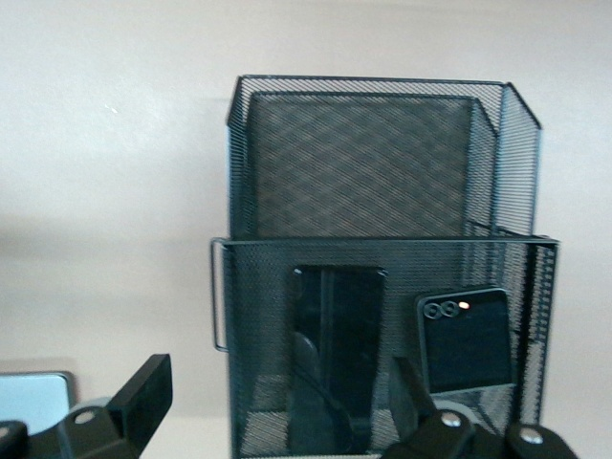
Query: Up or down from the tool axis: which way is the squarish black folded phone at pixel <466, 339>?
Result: Down
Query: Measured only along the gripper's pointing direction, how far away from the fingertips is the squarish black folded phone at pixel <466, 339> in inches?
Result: About 4.7 inches
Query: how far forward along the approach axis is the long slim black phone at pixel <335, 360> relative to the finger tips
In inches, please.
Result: About 4.9 inches
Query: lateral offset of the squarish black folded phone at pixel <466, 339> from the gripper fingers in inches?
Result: 5.3 inches to the right
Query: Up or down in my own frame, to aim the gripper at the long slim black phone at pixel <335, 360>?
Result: Down
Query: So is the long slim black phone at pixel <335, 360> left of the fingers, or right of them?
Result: Right
